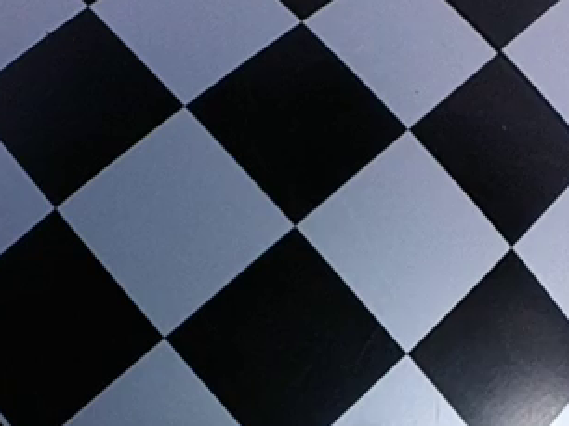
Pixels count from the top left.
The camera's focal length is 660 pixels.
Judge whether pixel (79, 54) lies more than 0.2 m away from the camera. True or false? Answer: false
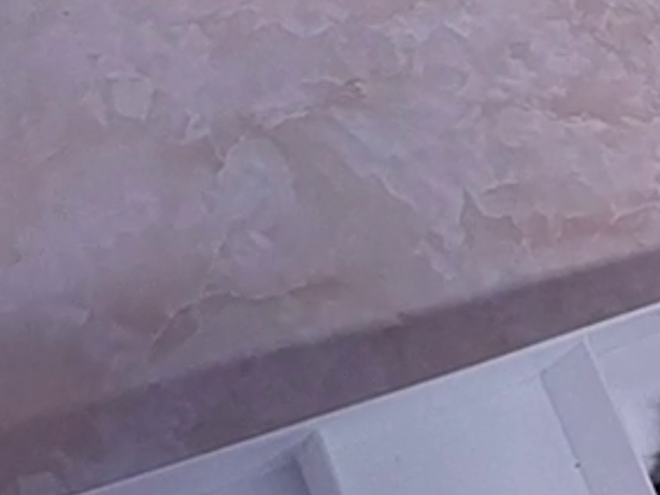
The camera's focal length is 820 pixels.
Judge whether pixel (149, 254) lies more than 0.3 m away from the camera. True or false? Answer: false
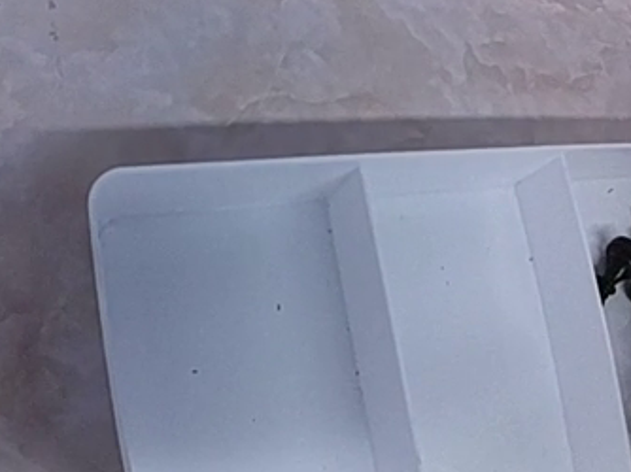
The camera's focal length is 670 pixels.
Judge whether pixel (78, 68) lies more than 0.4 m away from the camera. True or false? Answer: false
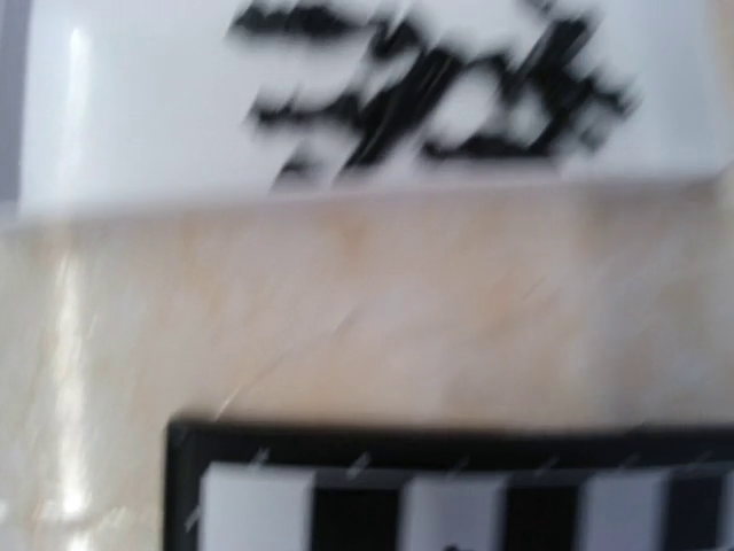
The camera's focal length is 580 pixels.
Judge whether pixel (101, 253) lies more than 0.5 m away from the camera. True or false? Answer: false
